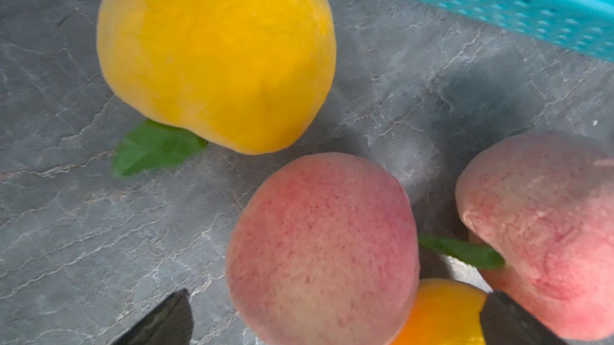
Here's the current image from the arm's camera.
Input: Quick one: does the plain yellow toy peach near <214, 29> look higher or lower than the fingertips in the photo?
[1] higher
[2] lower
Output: [1]
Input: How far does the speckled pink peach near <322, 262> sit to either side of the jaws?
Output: 0.004 meters to the left.
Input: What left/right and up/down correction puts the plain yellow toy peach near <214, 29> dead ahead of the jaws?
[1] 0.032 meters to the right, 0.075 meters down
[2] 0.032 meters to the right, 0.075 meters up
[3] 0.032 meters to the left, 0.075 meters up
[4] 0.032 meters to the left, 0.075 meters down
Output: [3]
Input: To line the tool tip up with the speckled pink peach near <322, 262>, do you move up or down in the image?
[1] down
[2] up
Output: [2]
